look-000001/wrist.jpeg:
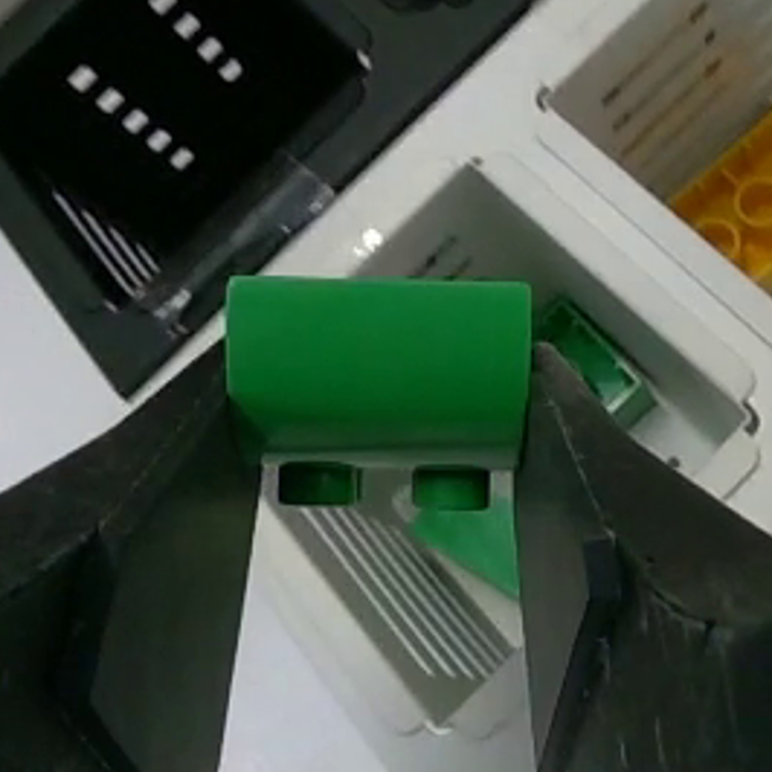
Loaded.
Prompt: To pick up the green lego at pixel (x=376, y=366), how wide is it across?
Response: About 20 mm.

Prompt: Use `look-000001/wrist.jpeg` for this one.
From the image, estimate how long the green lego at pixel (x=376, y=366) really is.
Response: About 34 mm.

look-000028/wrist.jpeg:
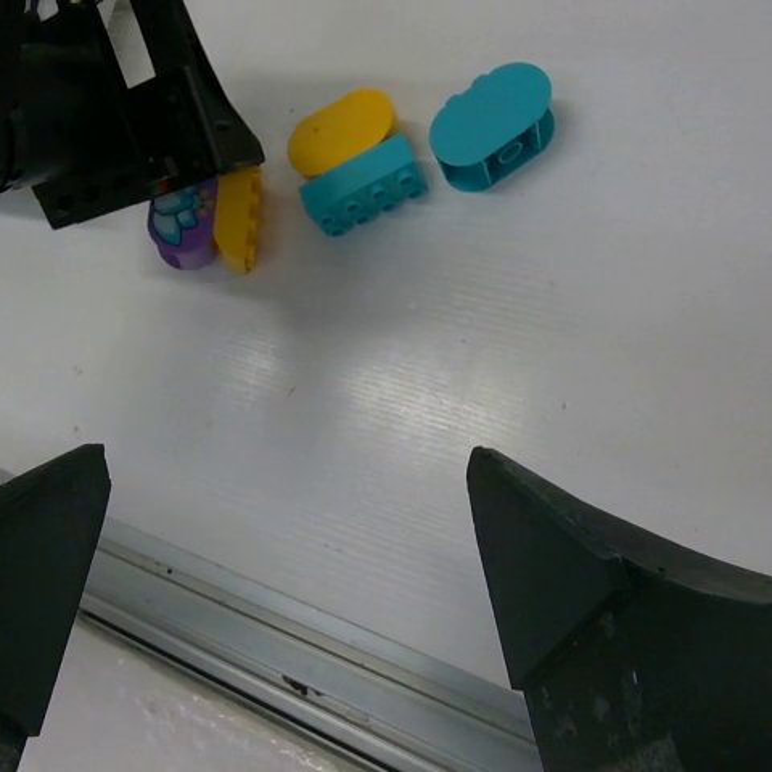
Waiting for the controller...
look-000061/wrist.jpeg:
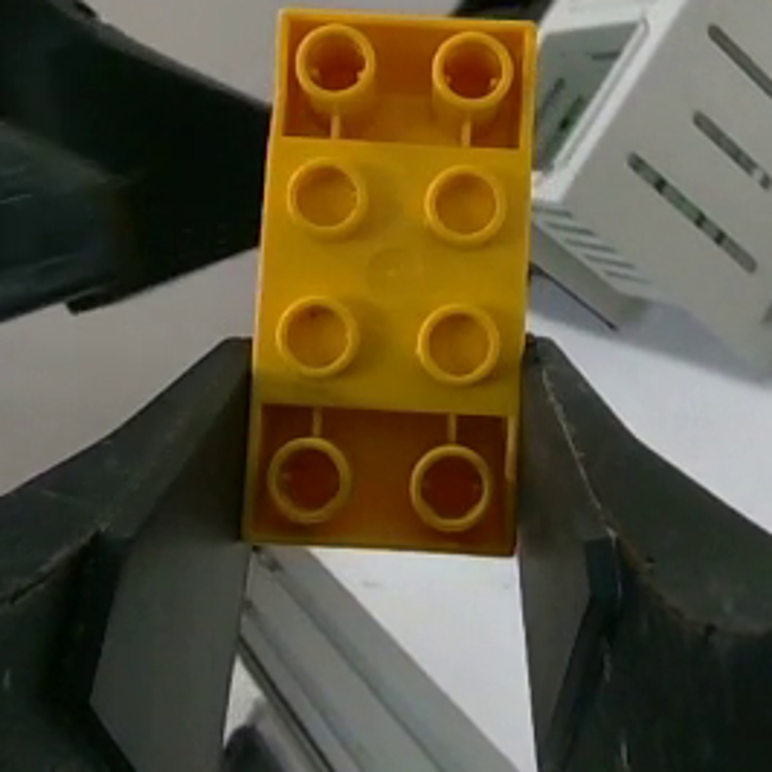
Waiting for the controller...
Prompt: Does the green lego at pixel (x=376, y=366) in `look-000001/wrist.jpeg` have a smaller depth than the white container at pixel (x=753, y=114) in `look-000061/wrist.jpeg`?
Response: Yep.

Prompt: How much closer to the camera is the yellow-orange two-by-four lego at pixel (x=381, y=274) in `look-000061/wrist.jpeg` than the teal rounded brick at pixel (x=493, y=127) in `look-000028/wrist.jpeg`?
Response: 178 mm.

